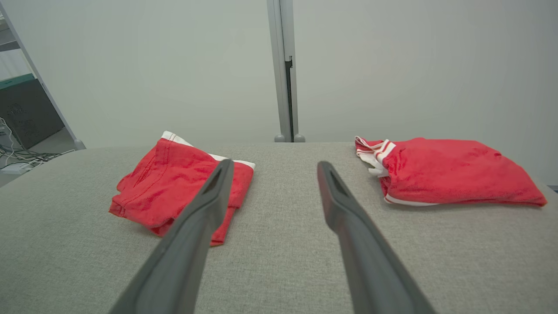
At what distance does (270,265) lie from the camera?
21.9cm

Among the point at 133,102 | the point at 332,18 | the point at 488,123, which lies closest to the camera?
the point at 332,18

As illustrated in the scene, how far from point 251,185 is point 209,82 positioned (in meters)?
0.511

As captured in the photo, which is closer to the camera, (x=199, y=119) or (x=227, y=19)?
(x=227, y=19)

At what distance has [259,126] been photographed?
762 mm

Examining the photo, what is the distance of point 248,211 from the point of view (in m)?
0.284

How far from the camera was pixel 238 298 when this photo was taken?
197 millimetres

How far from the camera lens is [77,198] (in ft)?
1.146

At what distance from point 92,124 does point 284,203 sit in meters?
1.040

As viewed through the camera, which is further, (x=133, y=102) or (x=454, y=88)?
(x=133, y=102)

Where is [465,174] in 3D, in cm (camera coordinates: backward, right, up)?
(-26.8, 24.3, -2.7)

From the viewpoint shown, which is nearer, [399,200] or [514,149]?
[399,200]

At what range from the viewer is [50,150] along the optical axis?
1569 mm

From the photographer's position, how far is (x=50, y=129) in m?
1.800

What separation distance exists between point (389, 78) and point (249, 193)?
1.781ft

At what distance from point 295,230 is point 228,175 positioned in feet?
0.597

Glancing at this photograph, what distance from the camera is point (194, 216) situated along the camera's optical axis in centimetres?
7.2

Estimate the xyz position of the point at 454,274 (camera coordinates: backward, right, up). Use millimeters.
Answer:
(-196, 170, -117)

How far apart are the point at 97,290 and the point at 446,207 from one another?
0.414 metres

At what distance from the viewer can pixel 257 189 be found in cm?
32.2

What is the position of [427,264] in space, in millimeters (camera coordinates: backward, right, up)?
(-206, 149, -111)

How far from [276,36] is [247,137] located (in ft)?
1.142

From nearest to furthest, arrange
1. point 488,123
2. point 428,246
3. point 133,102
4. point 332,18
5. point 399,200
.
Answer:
1. point 428,246
2. point 399,200
3. point 332,18
4. point 488,123
5. point 133,102
